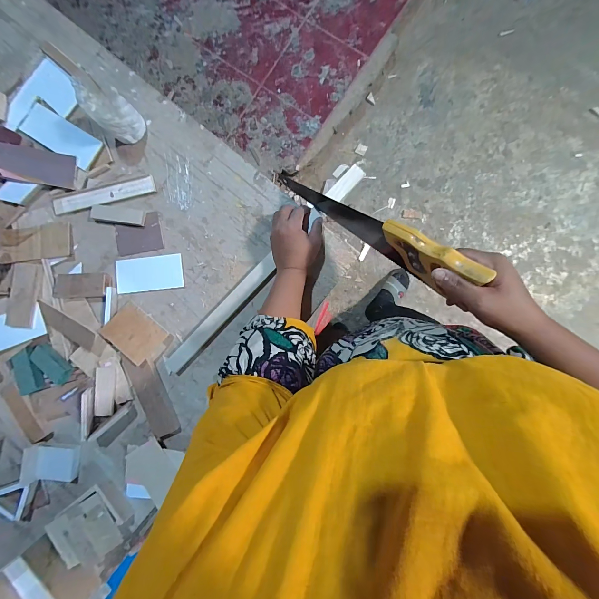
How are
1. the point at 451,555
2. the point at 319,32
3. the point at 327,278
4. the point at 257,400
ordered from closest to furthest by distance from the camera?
the point at 451,555, the point at 257,400, the point at 327,278, the point at 319,32

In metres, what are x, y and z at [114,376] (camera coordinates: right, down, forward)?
(-0.343, 0.142, 0.529)

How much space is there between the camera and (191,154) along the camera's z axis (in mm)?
547

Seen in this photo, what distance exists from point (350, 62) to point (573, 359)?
4.019 feet

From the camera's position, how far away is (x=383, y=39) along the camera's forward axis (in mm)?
1044

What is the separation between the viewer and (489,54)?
1.12 m

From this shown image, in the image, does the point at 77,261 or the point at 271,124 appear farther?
the point at 271,124

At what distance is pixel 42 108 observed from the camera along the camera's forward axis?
562mm

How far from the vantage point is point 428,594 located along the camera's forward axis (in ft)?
0.43

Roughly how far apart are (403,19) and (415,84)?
253 millimetres

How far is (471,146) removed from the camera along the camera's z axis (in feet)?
3.73

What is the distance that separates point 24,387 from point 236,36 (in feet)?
4.39

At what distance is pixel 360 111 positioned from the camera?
1158mm

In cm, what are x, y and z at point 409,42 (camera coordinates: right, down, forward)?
(43.9, -102.6, 114.2)

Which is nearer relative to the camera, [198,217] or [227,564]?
[227,564]

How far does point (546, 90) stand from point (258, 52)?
1124 millimetres

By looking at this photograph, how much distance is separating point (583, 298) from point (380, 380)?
1.35 metres

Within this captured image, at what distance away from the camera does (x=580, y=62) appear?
108.0 centimetres

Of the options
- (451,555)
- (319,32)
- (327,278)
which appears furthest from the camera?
(319,32)

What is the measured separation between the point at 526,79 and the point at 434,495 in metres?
1.58

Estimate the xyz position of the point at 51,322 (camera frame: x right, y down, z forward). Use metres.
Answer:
(-0.471, 0.043, 0.543)

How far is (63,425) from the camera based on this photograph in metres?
0.55
